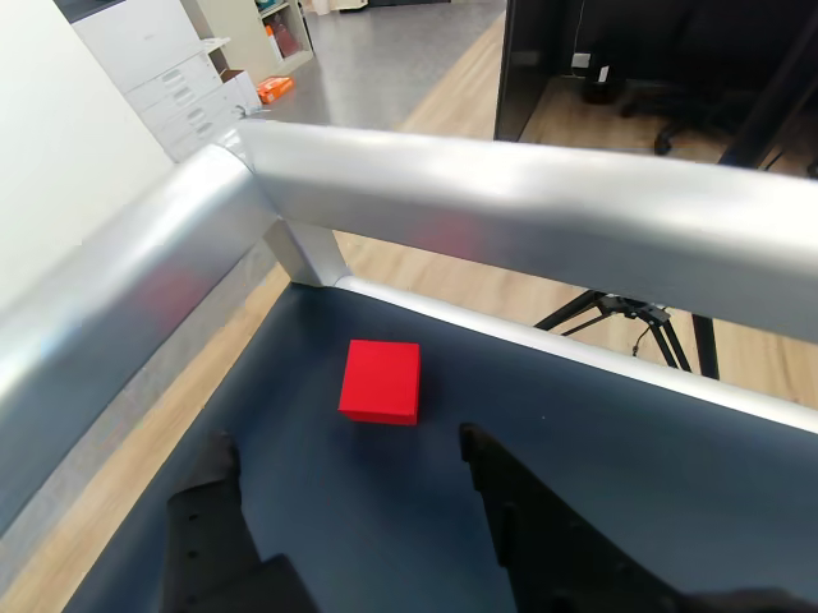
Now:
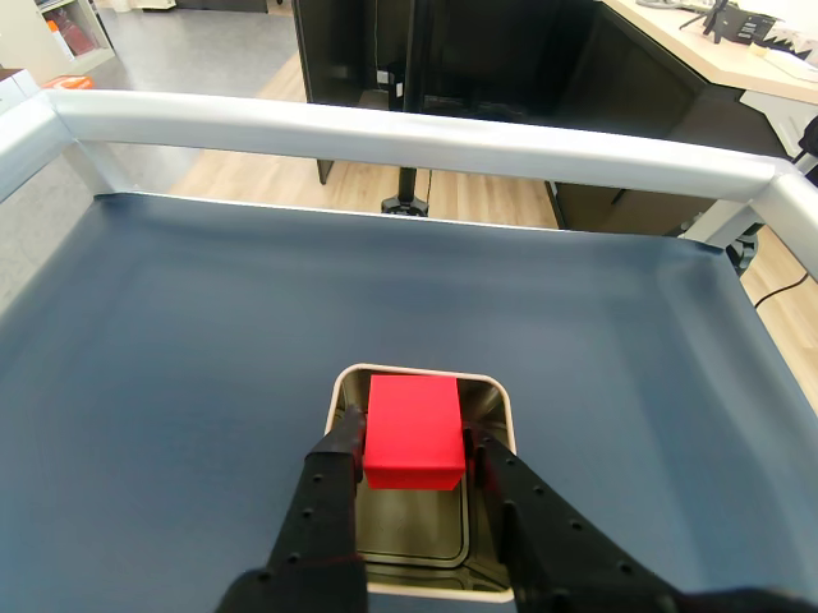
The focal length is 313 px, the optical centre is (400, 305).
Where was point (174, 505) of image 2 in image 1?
out of view
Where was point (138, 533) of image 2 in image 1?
out of view
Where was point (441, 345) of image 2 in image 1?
out of view
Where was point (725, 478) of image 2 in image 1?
out of view
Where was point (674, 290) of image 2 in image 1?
out of view
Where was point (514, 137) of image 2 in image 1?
out of view
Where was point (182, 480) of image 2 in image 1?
out of view
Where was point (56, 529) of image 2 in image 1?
out of view
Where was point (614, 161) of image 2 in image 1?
out of view
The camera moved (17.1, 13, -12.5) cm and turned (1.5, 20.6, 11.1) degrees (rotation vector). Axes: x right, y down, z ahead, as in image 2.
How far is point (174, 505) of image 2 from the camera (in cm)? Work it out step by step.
In image 1: out of view, so can't triangulate
Estimated depth ~ 20.0 cm
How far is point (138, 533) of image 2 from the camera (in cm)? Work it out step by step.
In image 1: out of view, so can't triangulate
Estimated depth ~ 19.1 cm
